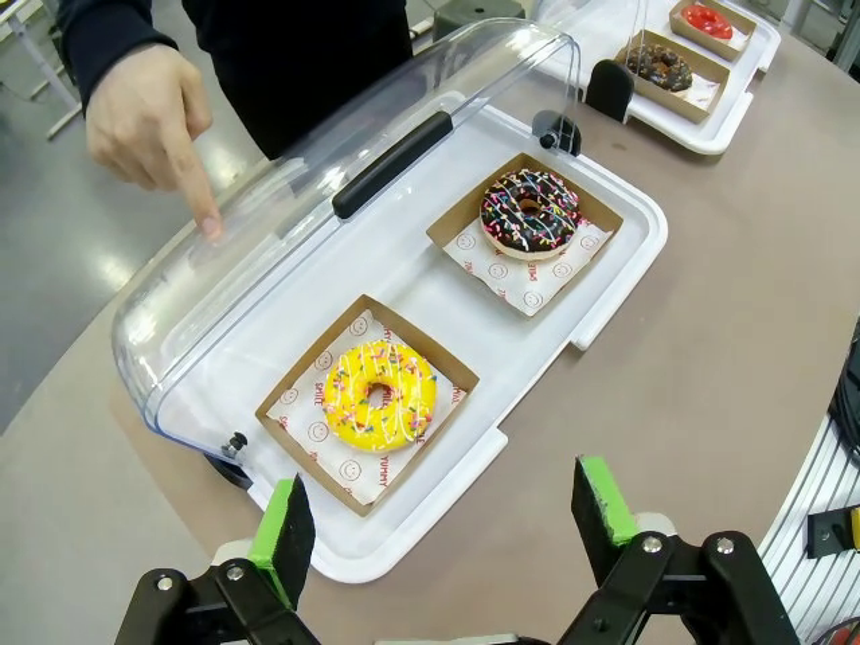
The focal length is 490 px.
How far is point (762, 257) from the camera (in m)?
0.439
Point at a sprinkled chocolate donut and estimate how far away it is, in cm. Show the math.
Pixel: (530, 211)
Opposite edges: (482, 206), (576, 222)
Size in pixels = √((576 - 482)² + (222 - 206)²) = 95 px
Physical size ≈ 8.8 cm
Distance from the camera = focal length · physical size / size in pixels = 490 · 8.8 / 95 = 45.4 cm
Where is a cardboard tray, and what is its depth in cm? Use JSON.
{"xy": [700, 63], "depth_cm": 53.4}
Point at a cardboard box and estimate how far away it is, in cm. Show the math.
Pixel: (413, 336)
Opposite edges: (307, 472), (424, 333)
Size in pixels = √((424 - 307)² + (472 - 333)²) = 182 px
Physical size ≈ 15.0 cm
Distance from the camera = focal length · physical size / size in pixels = 490 · 15.0 / 182 = 40.4 cm
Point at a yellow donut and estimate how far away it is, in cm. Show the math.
Pixel: (371, 429)
Opposite edges: (324, 396), (434, 396)
Size in pixels = 434 - 324 = 110 px
Physical size ≈ 8.9 cm
Distance from the camera = focal length · physical size / size in pixels = 490 · 8.9 / 110 = 39.6 cm
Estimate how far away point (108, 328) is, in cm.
152.9
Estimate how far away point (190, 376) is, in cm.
43.3
